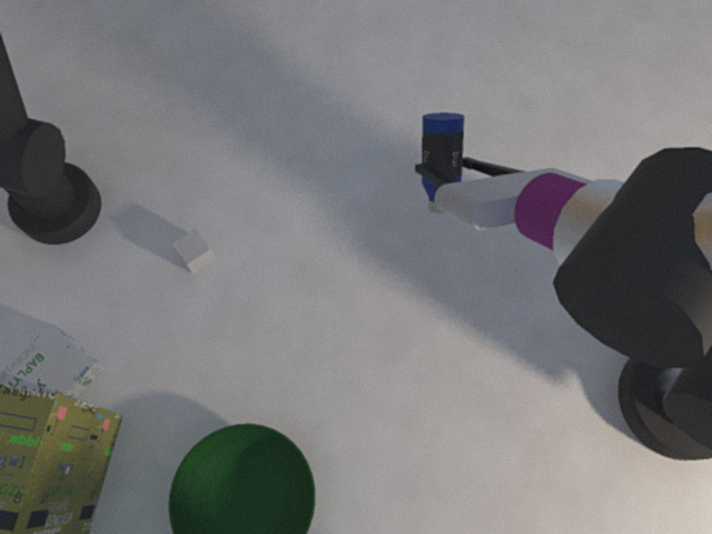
The depth of the bottle seen at x=442, y=149 is 66.6 centimetres.
Seen from the camera, of the box seen at x=52, y=365 and the spot at x=255, y=124 the further one is the spot at x=255, y=124.
In the real scene, the bowl seen at x=243, y=485 and the box seen at x=52, y=365 are separated by 25.7 centimetres, point to point.
As the crow flies, the bottle seen at x=442, y=149 to the spot at x=52, y=280 is 50.3 centimetres.
The spot at x=630, y=323 and the bowl seen at x=243, y=485 differ in depth, and the closer of them is the spot at x=630, y=323.
The spot at x=268, y=490 has a depth from the camera of 67.5 centimetres.
